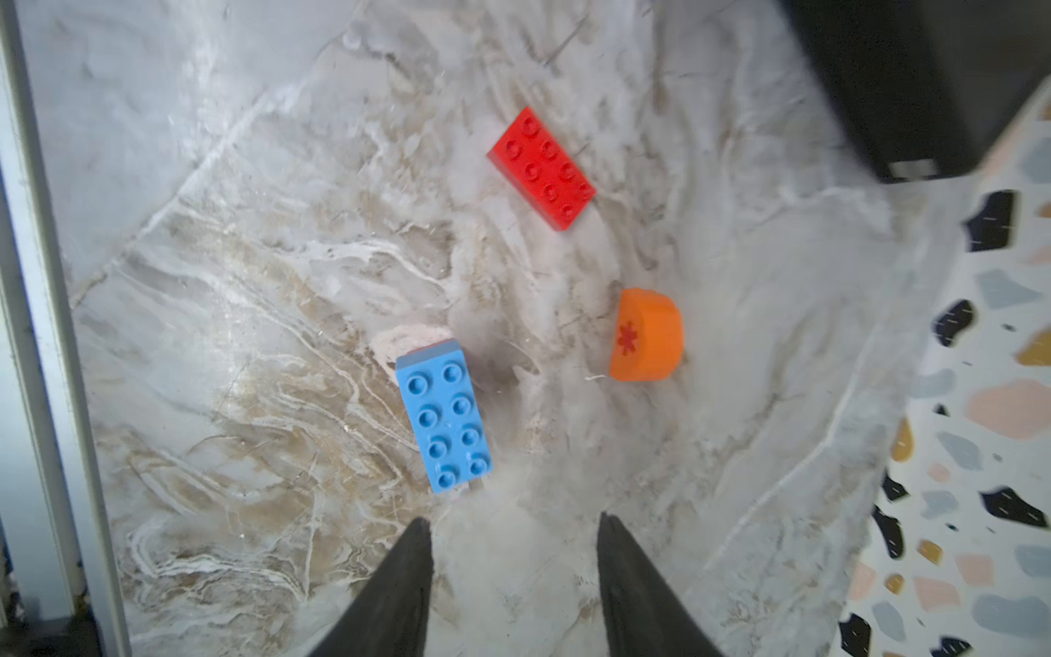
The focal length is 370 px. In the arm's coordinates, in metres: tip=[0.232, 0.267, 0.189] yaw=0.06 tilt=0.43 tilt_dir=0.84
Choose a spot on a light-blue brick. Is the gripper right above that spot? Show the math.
Light-blue brick: at (432, 370)
Going straight down, the gripper lands at: (463, 409)
Offset right in the picture ≈ -0.014 m
Offset up in the picture ≈ 0.018 m
Picture right, in the arm's axes = (cos(yaw), sin(yaw)) = (cos(0.06), sin(0.06)) = (0.998, 0.060)
Picture up, in the arm's axes = (-sin(yaw), cos(yaw)) = (-0.060, 0.998)
Move = offset right × picture right + offset up × picture up = -0.014 × (0.998, 0.060) + 0.018 × (-0.060, 0.998) = (-0.015, 0.017) m
Goal = tip + move = (0.232, 0.267) + (-0.015, 0.017) = (0.217, 0.284) m
Distance to move = √((-0.015)² + 0.017²) = 0.023 m
Lined up (within 0.02 m)? 0.023 ≥ 0.02, so no
